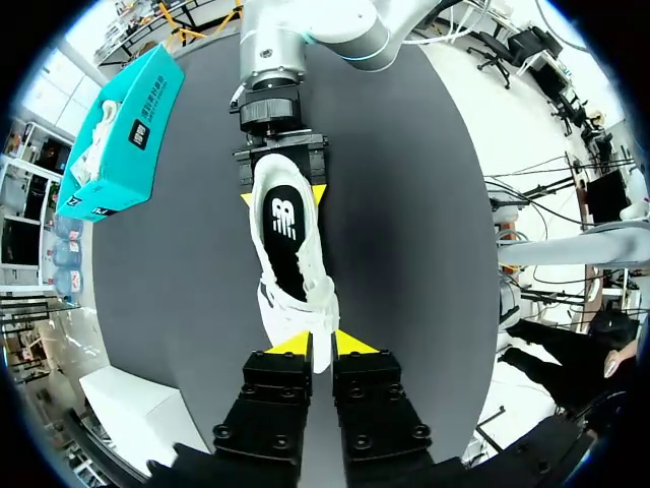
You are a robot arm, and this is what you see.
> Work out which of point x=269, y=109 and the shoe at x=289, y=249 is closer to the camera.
point x=269, y=109
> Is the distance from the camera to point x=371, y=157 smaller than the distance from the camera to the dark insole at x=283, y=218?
Nope.
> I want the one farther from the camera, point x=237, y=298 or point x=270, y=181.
point x=237, y=298
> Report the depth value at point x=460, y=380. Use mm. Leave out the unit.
305
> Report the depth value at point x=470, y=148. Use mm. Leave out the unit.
337
